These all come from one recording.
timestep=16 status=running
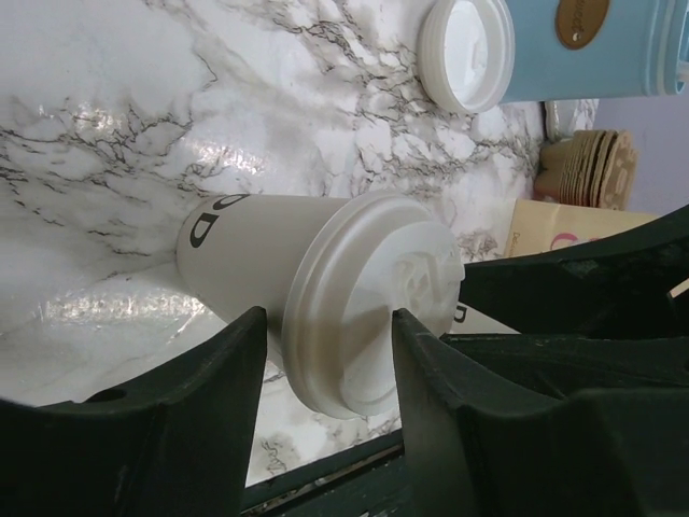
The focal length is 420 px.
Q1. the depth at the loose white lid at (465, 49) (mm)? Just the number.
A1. 340

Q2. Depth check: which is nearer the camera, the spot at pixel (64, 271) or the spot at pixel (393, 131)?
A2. spot at pixel (64, 271)

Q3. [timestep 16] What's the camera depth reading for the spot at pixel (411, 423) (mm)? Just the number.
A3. 102

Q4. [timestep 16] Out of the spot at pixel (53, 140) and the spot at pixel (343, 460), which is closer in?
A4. spot at pixel (53, 140)

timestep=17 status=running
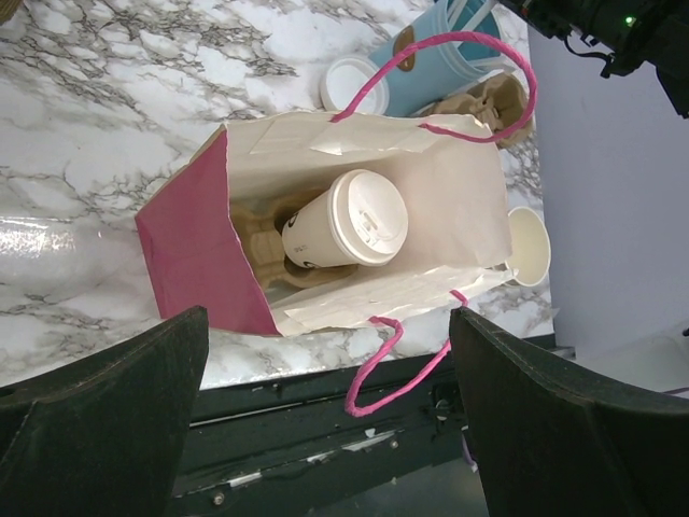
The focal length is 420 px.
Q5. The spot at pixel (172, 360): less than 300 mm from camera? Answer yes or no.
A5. yes

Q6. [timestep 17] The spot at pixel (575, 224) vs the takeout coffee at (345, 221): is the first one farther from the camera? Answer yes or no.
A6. yes

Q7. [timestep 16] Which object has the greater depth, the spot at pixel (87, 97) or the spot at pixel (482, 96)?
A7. spot at pixel (482, 96)

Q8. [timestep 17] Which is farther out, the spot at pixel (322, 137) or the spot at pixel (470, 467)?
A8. spot at pixel (470, 467)

